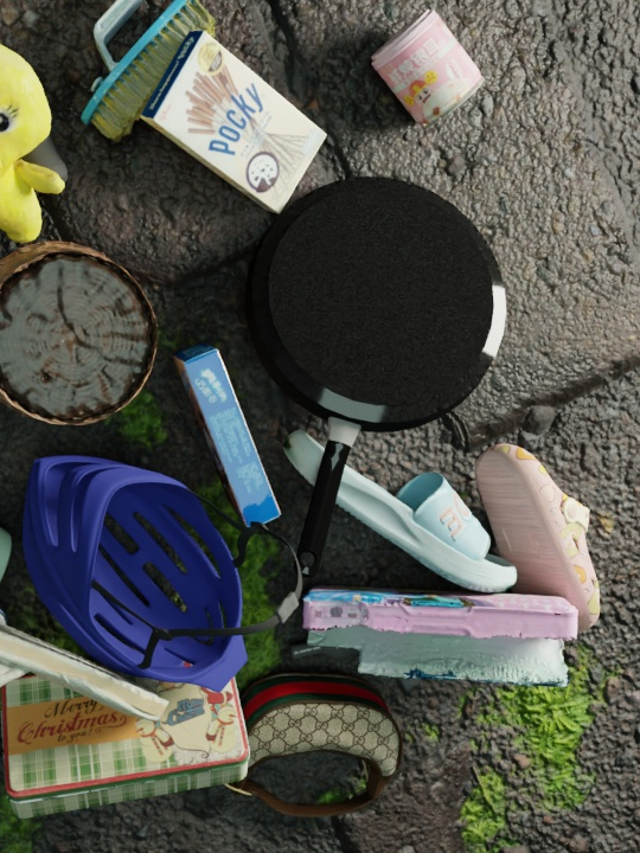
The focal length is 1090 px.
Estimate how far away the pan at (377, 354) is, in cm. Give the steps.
Edges: (310, 192), (310, 576)
True span across the view: about 32.3 cm
Apparent span = 576 - 192 = 384 px
Distance from the camera = focal length * true span / apparent span = 1090 * 32.3 / 384 = 91.7 cm
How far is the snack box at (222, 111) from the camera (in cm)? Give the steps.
Edges: (167, 69), (306, 170)
True span across the view: about 14.3 cm
Apparent span = sqrt((306 - 167)^2 + (170 - 69)^2) = 172 px
Distance from the camera = focal length * true span / apparent span = 1090 * 14.3 / 172 = 90.6 cm
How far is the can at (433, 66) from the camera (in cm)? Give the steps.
Edges: (399, 33), (457, 107)
True span across the view: about 8.0 cm
Apparent span = sqrt((457 - 399)^2 + (107 - 33)^2) = 94 px
Distance from the camera = focal length * true span / apparent span = 1090 * 8.0 / 94 = 92.8 cm
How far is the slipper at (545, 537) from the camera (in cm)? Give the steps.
Edges: (515, 445), (579, 630)
True span across the view: about 17.9 cm
Apparent span = sqrt((579 - 515)^2 + (630 - 445)^2) = 196 px
Distance from the camera = focal length * true span / apparent span = 1090 * 17.9 / 196 = 99.5 cm
